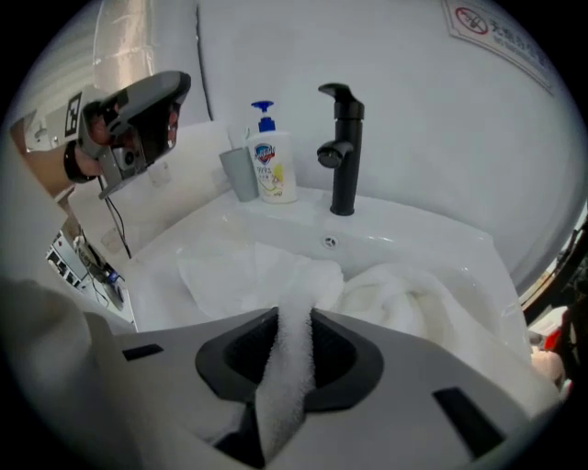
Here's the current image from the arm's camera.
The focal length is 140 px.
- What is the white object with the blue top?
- It is a pump bottle of soap.
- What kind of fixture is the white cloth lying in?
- The white cloth is lying in a white sink.
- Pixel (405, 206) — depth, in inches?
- 9.2 inches
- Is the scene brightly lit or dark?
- Brightly lit
